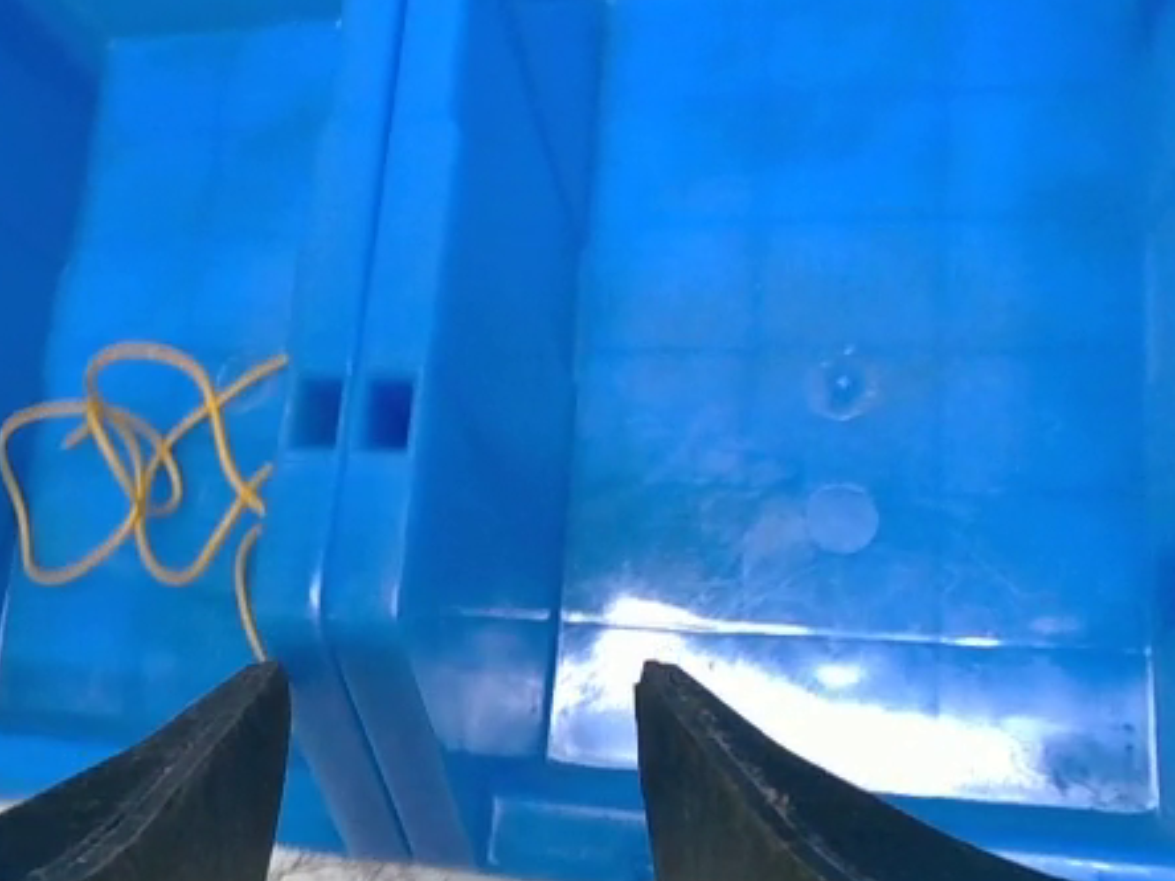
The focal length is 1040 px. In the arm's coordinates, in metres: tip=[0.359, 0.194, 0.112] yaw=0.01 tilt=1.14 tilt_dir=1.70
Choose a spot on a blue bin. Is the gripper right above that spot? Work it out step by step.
Blue bin: pixel (842, 334)
Going straight down, the gripper lands at: (569, 740)
Error right in the image: about 0.068 m
Error up in the image: about 0.092 m
Image right, in the arm's axes = (cos(yaw), sin(yaw)) = (cos(0.01), sin(0.01)) = (1.000, 0.010)
Image up, in the arm's axes = (-sin(yaw), cos(yaw)) = (-0.010, 1.000)
Move = error right * image right + error up * image up = 0.068 * (1.000, 0.010) + 0.092 * (-0.010, 1.000) = (0.067, 0.093) m
Goal = tip + move = (0.359, 0.194) + (0.067, 0.093) = (0.426, 0.287) m
Length of the move = sqrt(0.067^2 + 0.093^2) = 0.115 m
Lined up (within 0.02 m)? 0.115 >= 0.02, so no
